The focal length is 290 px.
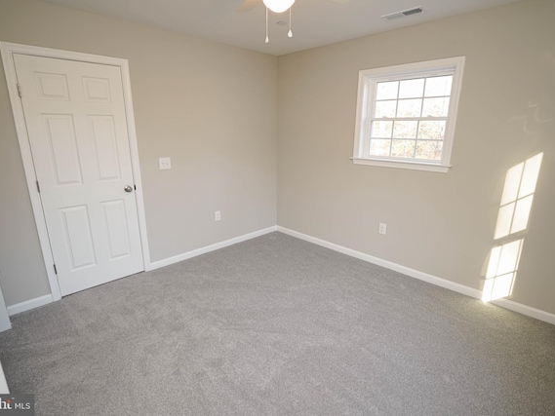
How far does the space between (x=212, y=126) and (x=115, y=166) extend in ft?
3.85

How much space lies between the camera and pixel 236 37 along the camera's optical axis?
3.06 meters

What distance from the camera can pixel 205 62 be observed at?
3208 mm

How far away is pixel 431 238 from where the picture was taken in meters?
2.90

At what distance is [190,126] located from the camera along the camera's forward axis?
10.6ft

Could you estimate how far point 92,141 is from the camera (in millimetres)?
2623

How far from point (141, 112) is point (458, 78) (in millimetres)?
2955

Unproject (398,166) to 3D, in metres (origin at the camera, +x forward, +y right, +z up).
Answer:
(2.99, 1.27, 0.44)

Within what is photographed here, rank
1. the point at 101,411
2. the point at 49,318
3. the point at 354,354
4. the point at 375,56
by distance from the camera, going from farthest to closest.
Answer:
the point at 375,56
the point at 49,318
the point at 354,354
the point at 101,411

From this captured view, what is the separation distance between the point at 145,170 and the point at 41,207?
3.01ft

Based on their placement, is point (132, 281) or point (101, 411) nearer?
point (101, 411)

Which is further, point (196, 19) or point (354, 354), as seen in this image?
point (196, 19)

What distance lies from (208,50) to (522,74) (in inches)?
116

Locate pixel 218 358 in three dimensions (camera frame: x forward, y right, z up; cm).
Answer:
(197, -40, -104)

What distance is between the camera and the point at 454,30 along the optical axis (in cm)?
243

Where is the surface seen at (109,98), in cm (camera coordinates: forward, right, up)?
(266, -155, 101)

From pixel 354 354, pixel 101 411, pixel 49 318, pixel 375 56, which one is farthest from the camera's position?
pixel 375 56

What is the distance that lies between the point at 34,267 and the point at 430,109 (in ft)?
12.8

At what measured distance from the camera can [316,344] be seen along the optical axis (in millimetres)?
2102

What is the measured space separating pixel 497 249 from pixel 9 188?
4133 mm

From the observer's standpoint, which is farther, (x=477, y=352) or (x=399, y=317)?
(x=399, y=317)

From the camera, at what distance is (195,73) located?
316 centimetres

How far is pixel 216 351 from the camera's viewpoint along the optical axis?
2037 millimetres
